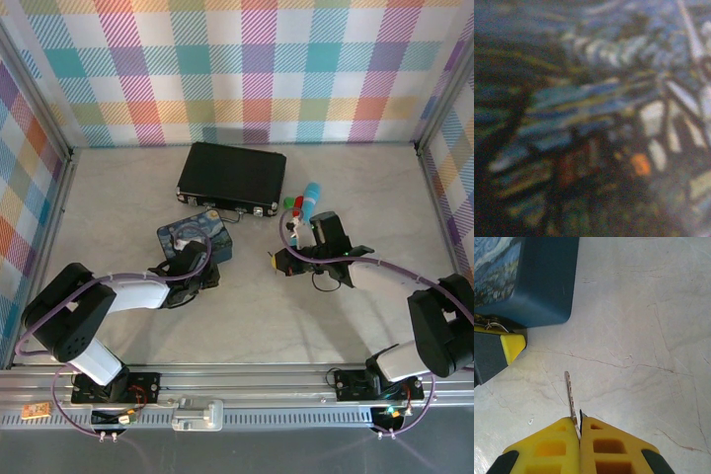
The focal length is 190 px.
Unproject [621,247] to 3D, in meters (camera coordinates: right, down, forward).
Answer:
(0.029, -0.106, 0.193)

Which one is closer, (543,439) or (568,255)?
(543,439)

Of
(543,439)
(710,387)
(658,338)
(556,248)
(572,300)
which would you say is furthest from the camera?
(572,300)

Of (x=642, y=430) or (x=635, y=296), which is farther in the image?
(x=635, y=296)

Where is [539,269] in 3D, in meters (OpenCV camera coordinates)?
(-0.046, -0.075, 0.164)

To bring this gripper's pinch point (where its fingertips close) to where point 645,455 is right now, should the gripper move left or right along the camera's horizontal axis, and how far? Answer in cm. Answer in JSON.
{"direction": "right", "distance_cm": 2.3}

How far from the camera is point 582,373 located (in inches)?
7.58

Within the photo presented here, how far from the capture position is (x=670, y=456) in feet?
0.467

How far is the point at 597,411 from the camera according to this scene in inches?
7.00

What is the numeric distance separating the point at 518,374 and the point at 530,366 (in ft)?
0.082

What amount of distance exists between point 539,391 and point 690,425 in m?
0.152

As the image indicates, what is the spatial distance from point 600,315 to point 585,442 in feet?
0.471

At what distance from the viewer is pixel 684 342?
0.494 feet

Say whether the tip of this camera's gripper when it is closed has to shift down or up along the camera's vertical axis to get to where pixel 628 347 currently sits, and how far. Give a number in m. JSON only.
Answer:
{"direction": "up", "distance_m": 0.042}

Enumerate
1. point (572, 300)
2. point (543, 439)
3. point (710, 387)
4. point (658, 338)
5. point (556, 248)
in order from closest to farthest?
point (543, 439) → point (710, 387) → point (658, 338) → point (556, 248) → point (572, 300)

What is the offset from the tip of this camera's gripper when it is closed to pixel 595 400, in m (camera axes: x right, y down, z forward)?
(0.009, 0.006, 0.088)

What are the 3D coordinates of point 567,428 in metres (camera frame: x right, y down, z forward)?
(-0.010, 0.030, 0.079)

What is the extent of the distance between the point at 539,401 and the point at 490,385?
105mm

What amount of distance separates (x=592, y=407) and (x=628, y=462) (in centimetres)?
12.3

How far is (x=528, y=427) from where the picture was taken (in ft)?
0.717

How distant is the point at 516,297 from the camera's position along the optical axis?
0.494 ft

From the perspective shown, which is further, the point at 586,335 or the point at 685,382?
the point at 586,335

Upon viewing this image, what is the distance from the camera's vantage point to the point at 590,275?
0.682 ft

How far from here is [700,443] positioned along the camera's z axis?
13.5cm

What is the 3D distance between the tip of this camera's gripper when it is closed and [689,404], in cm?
9.0

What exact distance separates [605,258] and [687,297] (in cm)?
9.4

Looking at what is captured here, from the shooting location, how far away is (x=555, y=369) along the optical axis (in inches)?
8.33
